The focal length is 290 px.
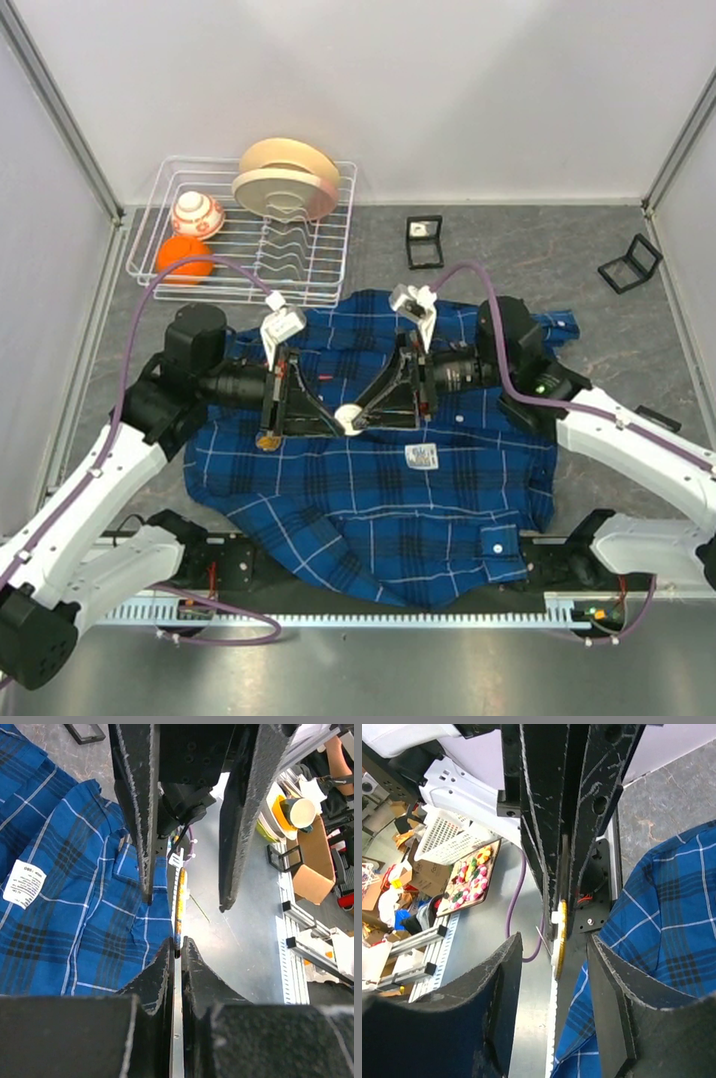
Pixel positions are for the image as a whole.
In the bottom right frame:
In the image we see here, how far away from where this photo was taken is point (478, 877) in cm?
77.1

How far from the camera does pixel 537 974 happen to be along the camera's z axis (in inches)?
20.51

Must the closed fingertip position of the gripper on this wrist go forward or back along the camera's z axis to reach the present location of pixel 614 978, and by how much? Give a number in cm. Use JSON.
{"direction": "back", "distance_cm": 6.1}

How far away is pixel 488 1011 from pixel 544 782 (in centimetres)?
10.8

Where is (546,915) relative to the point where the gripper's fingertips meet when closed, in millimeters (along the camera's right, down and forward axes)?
(-4, -12, 27)

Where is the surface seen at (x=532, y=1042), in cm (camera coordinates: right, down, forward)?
(-1.0, 22.4, 45.7)

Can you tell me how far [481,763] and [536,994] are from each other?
0.534m

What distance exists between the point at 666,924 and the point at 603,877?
0.492ft

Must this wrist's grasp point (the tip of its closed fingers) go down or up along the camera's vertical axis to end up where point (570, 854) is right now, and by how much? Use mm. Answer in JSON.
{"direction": "up", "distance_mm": 47}

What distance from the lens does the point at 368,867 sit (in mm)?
3227

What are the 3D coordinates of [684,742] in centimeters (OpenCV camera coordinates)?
(30.0, -33.0, 57.4)

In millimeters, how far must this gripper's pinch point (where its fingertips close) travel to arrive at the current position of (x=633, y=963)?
271

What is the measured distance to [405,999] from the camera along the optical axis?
79.4 centimetres

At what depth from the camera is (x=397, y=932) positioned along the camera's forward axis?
2.394m

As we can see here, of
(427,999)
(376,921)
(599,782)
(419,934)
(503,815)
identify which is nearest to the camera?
(427,999)

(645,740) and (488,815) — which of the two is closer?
(488,815)

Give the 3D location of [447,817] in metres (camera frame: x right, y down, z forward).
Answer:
(-0.338, -0.307, 1.087)

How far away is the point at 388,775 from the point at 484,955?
39.0cm

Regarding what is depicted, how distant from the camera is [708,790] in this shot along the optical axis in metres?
0.468

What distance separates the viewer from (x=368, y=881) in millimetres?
3116

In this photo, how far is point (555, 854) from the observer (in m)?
0.156

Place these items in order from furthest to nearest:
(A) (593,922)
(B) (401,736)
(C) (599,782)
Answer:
(A) (593,922) > (B) (401,736) > (C) (599,782)

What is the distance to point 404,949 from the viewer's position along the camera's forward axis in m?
0.878

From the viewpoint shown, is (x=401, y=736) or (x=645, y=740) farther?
(x=645, y=740)

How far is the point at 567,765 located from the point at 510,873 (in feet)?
2.001

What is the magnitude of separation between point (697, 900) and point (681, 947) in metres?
0.072

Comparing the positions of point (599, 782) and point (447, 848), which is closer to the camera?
point (599, 782)
